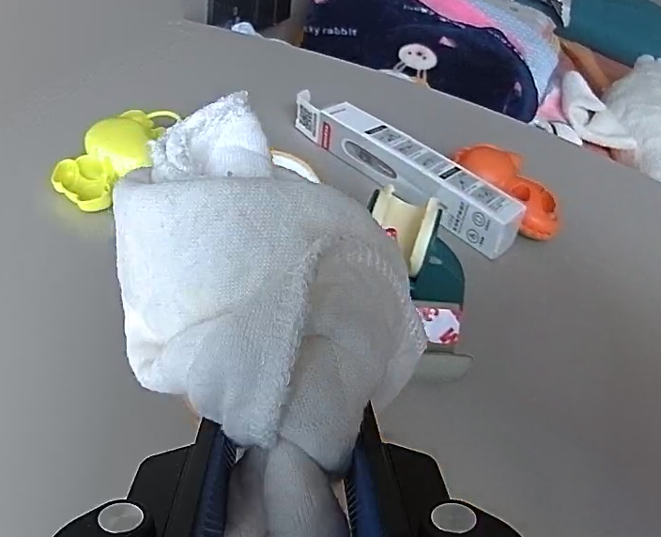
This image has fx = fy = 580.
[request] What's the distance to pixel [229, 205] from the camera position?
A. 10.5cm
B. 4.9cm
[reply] A. 10.5cm
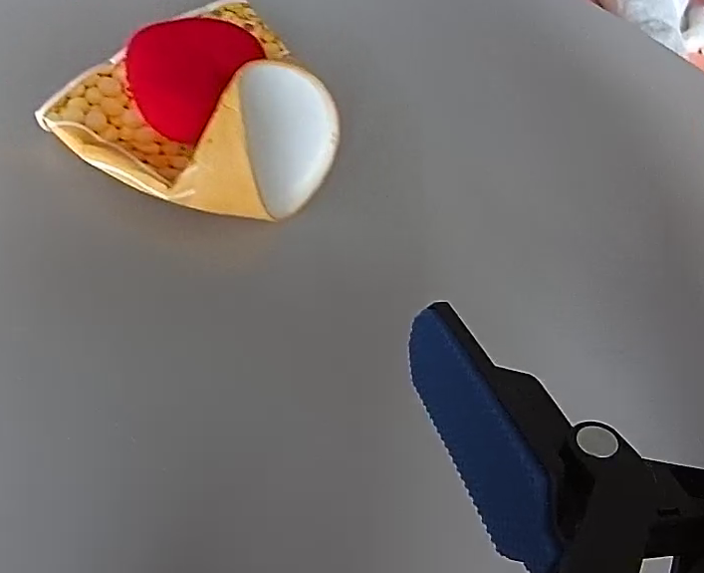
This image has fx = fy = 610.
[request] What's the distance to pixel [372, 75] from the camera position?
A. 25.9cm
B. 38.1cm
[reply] A. 25.9cm
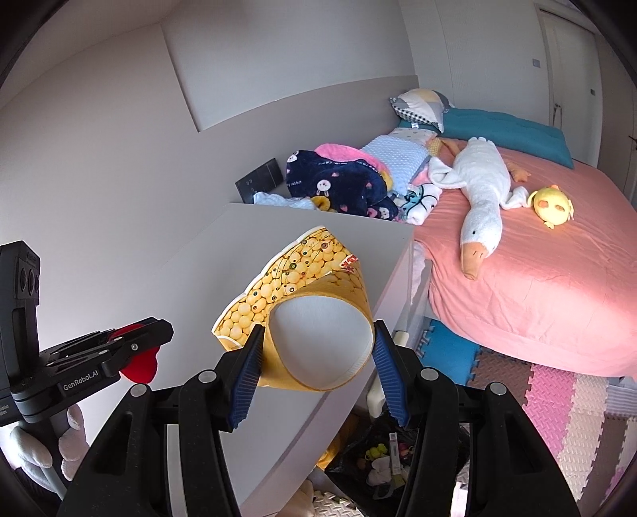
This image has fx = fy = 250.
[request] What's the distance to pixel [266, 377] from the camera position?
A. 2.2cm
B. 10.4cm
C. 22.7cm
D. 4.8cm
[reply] B. 10.4cm
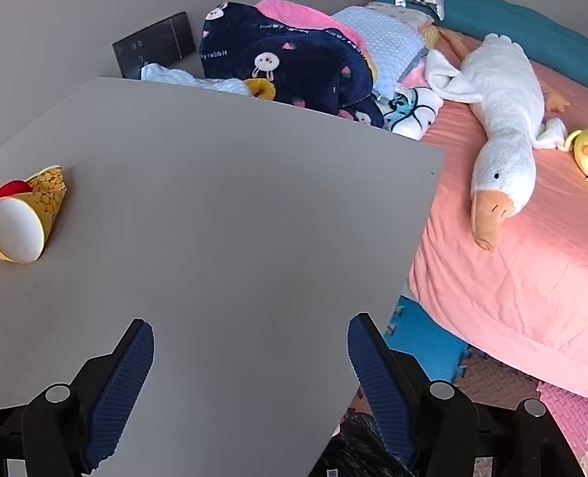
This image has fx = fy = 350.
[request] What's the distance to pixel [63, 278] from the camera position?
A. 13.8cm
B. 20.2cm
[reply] B. 20.2cm
